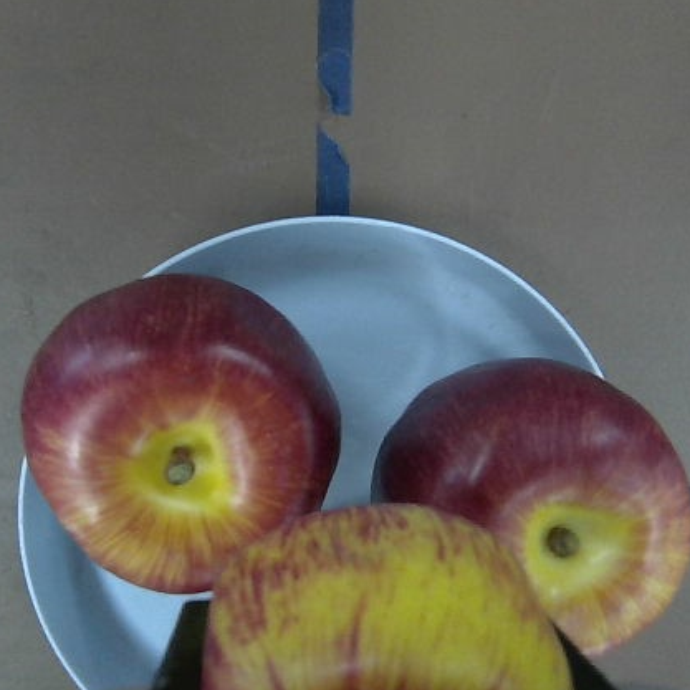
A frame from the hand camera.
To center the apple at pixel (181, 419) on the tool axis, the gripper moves 3.9 cm to the left and 4.4 cm up.
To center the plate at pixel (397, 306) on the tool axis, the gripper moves 1.5 cm to the right and 6.7 cm up.
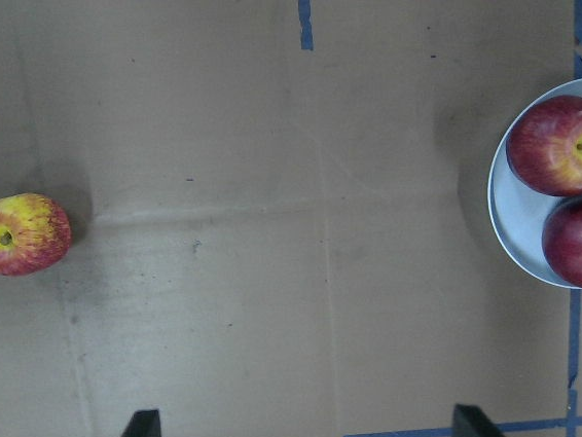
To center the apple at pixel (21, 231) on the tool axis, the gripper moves 20.6 cm to the left and 4.8 cm up.
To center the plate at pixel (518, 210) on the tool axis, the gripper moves 21.0 cm to the right and 6.4 cm up.
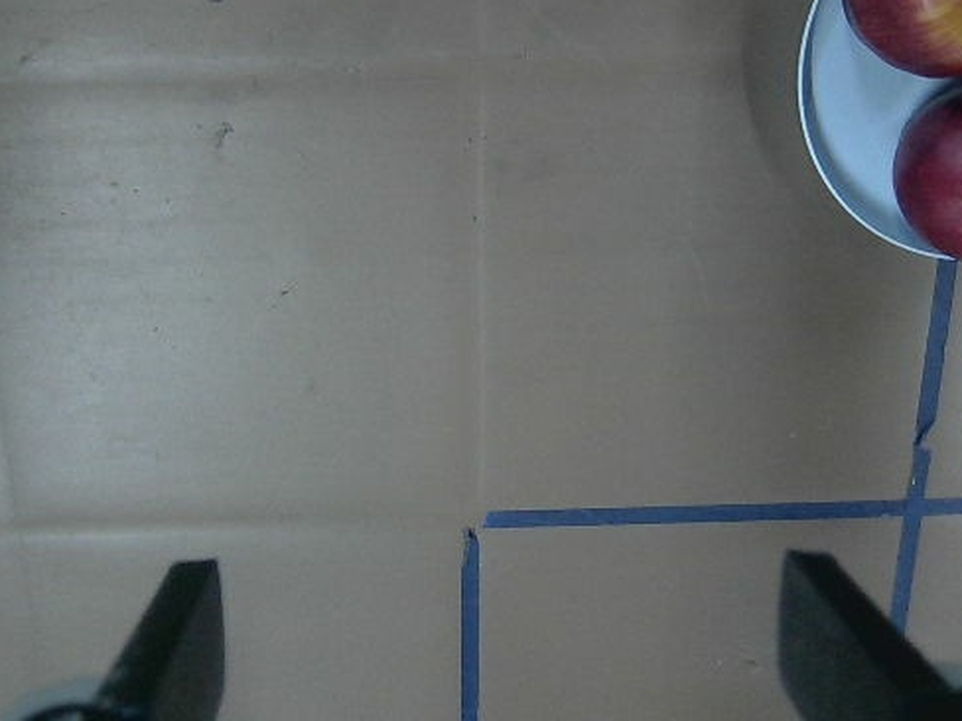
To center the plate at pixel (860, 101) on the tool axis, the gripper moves 18.5 cm to the right and 9.9 cm up.
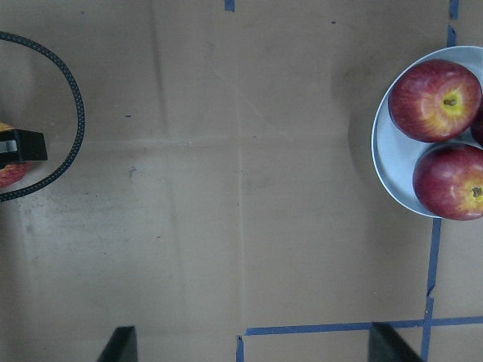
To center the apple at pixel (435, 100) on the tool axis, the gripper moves 18.0 cm to the right and 12.7 cm up.
